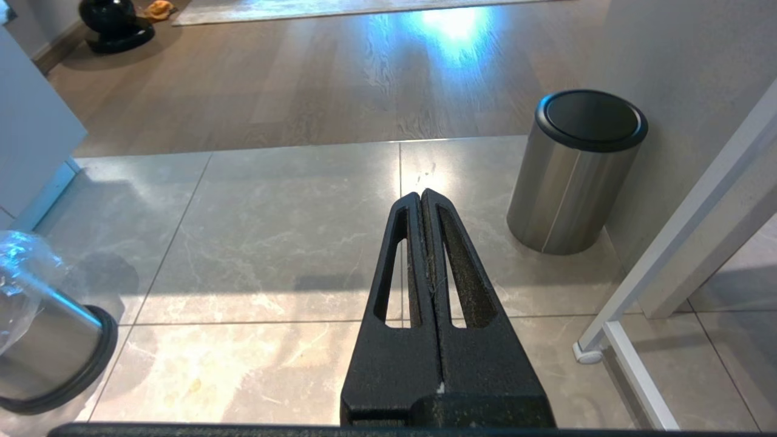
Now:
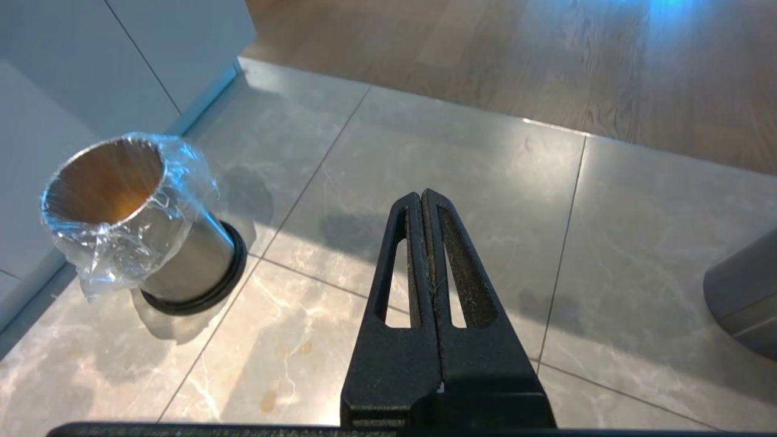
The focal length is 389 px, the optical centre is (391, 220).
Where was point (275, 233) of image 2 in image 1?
[144, 298]
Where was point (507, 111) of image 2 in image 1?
[334, 141]
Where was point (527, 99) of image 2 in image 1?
[349, 128]
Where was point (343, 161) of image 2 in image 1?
[199, 218]
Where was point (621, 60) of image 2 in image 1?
[413, 84]
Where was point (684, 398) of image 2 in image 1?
[513, 304]
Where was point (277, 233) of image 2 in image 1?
[146, 298]
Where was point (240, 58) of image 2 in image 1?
[76, 158]
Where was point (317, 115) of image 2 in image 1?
[166, 187]
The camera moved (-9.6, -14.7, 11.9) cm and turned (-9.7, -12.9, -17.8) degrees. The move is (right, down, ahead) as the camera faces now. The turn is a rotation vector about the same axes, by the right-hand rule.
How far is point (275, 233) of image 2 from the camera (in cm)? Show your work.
Same point in image 1: (144, 298)
Lens distortion: small
Without the rotation = (144, 298) rotated by (9.7, 12.9, 17.8) degrees = (252, 170)
Shift in y = 170 − 233 = -63 px
Pixels from centre = 170 − 220 = -50 px
Depth = (focal length × move down − pixels from centre × move ahead) / shift = (389 × (-14.7) − (-50) × 11.9) / (-63) = (-5718.3 − (-595)) / (-63) = -5123.3 / (-63) = 81.3 cm
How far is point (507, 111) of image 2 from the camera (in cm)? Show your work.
Same point in image 1: (334, 141)
Lens distortion: small
Without the rotation = (334, 141) rotated by (9.7, 12.9, 17.8) degrees = (459, 69)
Shift in x = 459 − 507 = -48 px
Pixels from centre = 459 − 391 = 68 px
Depth = (focal length × move right − pixels from centre × move ahead) / shift = (389 × (-9.6) − 68 × 11.9) / (-48) = (-3734.4 − 809.2) / (-48) = -4543.6 / (-48) = 94.7 cm
